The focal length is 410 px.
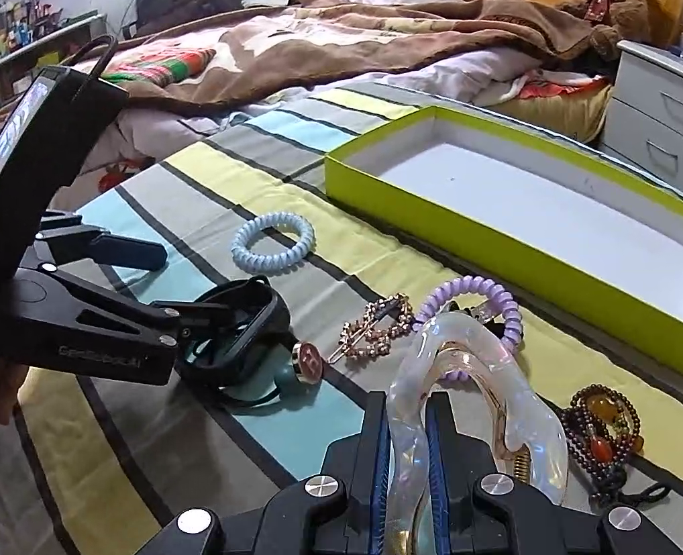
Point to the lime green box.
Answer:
(540, 246)

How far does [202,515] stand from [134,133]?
0.694 metres

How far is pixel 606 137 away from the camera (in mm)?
909

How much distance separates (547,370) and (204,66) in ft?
3.210

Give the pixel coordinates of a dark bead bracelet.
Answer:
(604, 427)

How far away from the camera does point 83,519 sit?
137 mm

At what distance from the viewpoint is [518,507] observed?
0.199ft

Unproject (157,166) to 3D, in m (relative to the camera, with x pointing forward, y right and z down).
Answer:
(0.377, -0.187, -0.112)

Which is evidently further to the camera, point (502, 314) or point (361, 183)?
point (361, 183)

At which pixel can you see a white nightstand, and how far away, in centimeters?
(682, 127), 67.6 centimeters

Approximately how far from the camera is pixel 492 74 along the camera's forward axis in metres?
0.801

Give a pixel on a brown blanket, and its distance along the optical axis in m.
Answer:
[340, 38], 1.017 m

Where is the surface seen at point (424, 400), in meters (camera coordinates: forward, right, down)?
(0.107, 0.022, 0.033)

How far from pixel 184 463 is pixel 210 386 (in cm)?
4.0

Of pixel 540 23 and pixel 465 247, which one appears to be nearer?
pixel 465 247

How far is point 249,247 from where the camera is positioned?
0.882 ft

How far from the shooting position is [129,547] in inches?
5.10

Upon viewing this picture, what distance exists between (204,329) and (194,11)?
8.131 feet

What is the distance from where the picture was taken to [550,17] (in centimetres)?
93.2

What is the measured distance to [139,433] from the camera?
171mm

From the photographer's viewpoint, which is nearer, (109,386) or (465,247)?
(109,386)
